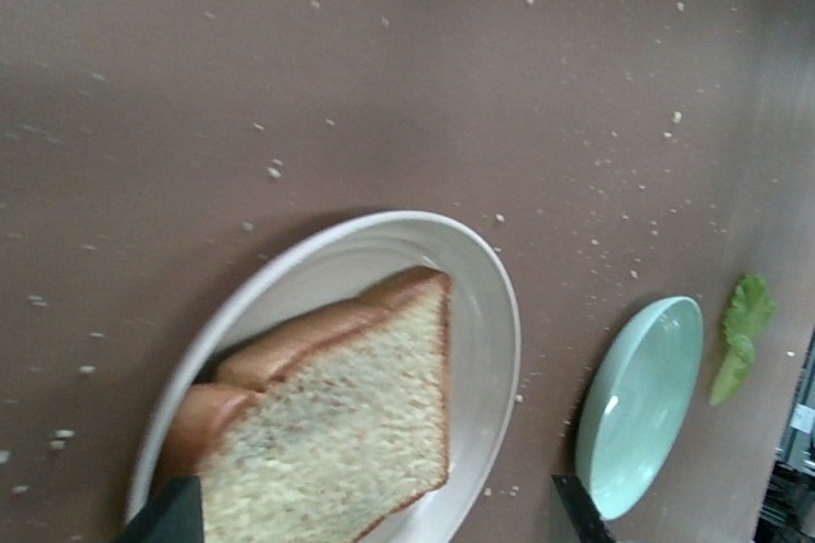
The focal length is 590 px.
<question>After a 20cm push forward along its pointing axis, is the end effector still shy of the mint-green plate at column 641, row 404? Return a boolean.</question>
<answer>True</answer>
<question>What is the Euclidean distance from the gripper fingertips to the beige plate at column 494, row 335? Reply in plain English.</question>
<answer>Measured at the fingertips, my distance to the beige plate at column 494, row 335 is 15.5cm.</answer>
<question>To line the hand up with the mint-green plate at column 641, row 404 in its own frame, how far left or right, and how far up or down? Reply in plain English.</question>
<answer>In the gripper's own frame, pointing the fingers straight at the mint-green plate at column 641, row 404 calls for a shift of 21.5cm to the right and 9.6cm down.</answer>
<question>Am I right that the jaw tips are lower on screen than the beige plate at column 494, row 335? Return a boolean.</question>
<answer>True.</answer>
